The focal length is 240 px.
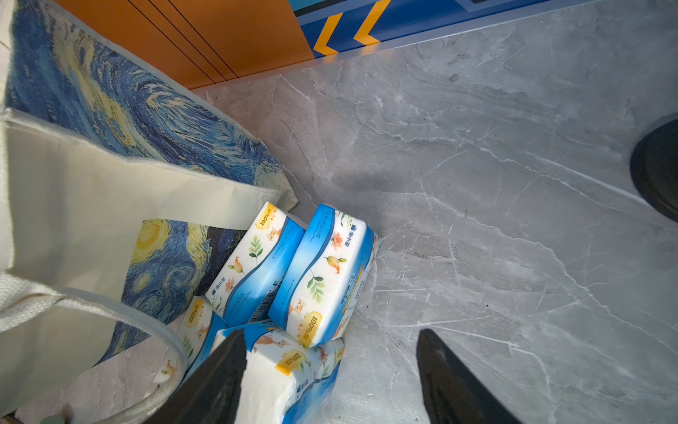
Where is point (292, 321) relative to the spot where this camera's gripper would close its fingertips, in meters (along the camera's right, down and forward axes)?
(-0.042, 0.061, 0.154)

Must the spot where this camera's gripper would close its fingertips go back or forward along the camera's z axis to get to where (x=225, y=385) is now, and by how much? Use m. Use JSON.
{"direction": "back", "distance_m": 0.017}

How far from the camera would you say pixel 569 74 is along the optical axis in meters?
0.30

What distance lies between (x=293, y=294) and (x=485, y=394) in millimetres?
212

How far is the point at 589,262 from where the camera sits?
0.808ft

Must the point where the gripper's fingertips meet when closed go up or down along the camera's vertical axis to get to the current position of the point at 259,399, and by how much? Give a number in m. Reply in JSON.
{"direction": "down", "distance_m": 0.097}

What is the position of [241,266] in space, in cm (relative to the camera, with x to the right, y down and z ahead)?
(-11.1, 6.8, 29.0)

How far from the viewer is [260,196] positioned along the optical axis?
1.067ft

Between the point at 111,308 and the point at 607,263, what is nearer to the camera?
the point at 111,308

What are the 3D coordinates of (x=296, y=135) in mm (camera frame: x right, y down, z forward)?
(-65, -122, 434)

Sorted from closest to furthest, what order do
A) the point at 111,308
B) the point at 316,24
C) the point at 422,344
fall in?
the point at 422,344 < the point at 111,308 < the point at 316,24

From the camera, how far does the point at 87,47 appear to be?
0.707ft

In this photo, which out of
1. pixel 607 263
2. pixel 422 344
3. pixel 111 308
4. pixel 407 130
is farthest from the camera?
pixel 407 130

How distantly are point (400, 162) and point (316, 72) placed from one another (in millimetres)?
249

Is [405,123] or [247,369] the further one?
[405,123]

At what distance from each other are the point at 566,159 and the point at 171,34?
69.7 cm

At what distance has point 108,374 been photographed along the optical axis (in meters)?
0.43

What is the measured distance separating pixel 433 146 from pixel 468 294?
0.19 m

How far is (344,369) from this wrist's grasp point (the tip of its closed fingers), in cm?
24.9

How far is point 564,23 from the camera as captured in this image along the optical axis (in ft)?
1.05

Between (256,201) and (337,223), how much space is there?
128 mm

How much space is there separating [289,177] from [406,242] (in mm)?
218

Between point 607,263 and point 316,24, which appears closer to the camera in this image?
point 607,263

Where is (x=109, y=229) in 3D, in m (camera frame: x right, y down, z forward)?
(-0.187, 0.017, 0.199)

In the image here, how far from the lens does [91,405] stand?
42.9 centimetres

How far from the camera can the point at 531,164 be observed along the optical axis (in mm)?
289

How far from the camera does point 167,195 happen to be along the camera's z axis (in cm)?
23.8
